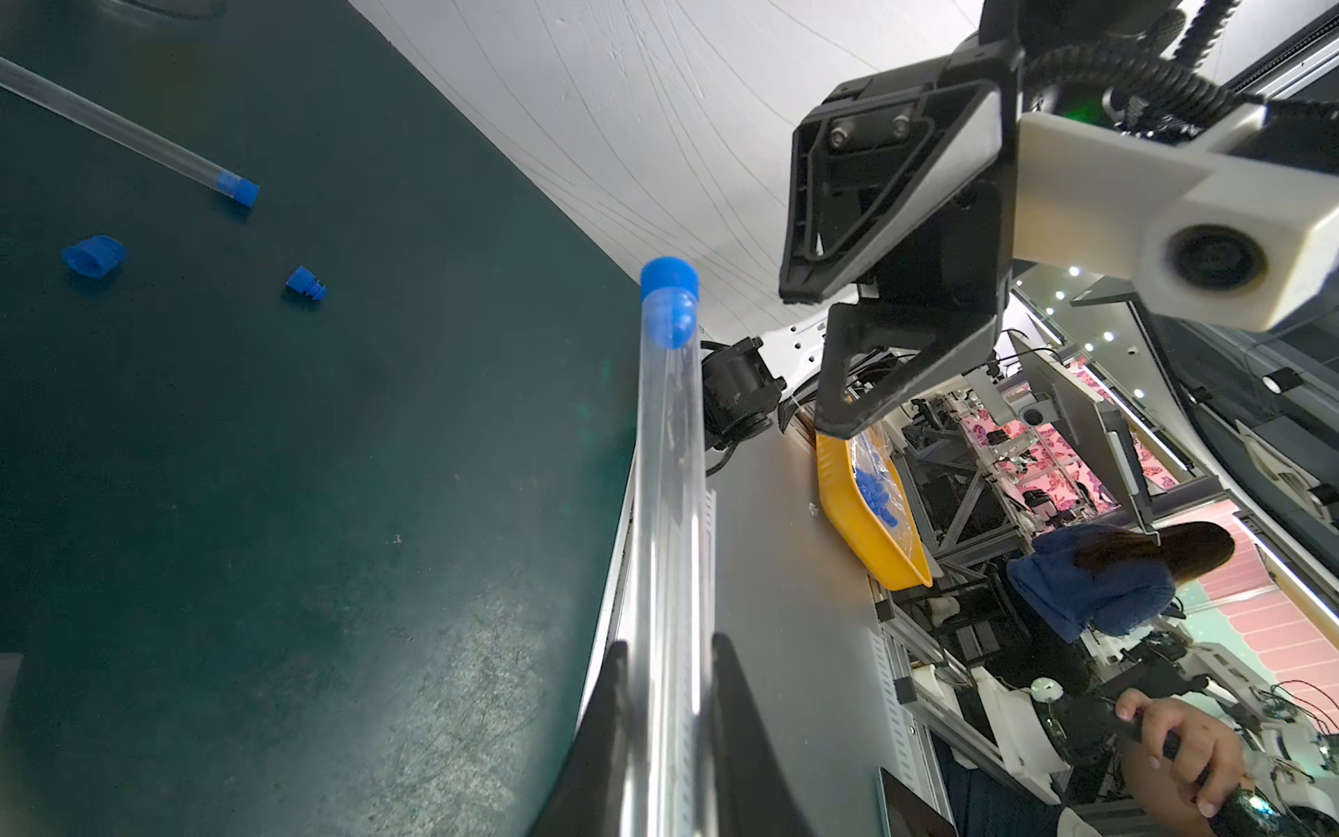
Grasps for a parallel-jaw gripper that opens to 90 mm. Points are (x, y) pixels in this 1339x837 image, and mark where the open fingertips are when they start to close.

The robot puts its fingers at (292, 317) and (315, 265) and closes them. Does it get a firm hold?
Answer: Yes

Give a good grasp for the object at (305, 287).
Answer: [[264, 278], [340, 301]]

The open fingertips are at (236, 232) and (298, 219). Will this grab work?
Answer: No

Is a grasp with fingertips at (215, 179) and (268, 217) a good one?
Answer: No

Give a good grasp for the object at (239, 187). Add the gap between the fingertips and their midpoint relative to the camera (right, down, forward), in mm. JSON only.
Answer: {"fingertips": [[205, 210], [258, 176]], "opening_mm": 57, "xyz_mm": [-300, -139, 329]}

